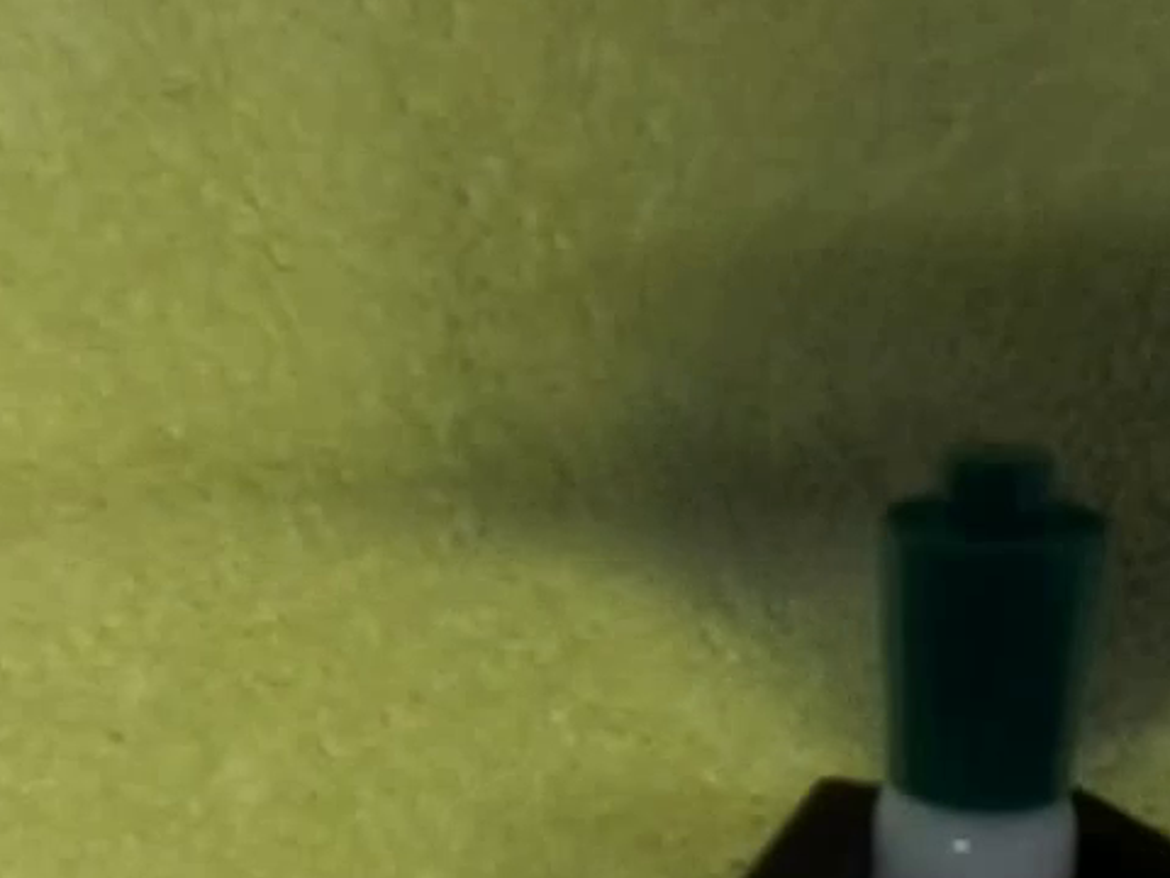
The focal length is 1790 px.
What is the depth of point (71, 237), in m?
0.190
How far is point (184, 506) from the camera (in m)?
0.198
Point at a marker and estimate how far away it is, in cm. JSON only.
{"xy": [988, 542], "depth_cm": 13.9}
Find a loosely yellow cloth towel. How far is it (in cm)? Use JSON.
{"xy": [315, 196], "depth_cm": 18.5}
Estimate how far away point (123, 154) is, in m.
0.187
